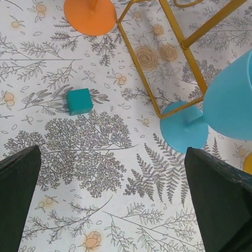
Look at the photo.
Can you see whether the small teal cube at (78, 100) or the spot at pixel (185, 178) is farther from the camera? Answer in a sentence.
That would be the spot at pixel (185, 178).
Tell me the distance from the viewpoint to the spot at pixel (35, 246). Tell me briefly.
Somewhere near 27.8 cm.
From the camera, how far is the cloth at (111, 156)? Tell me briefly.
Approximately 32.8 cm.
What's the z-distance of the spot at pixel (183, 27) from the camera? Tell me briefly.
41.1 cm or so.
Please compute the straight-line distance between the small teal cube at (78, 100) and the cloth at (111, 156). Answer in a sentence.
I get 8.0 cm.
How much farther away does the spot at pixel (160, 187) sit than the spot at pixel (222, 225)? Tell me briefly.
23.7 cm behind.
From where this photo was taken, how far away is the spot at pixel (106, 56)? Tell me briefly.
Around 35.6 cm.
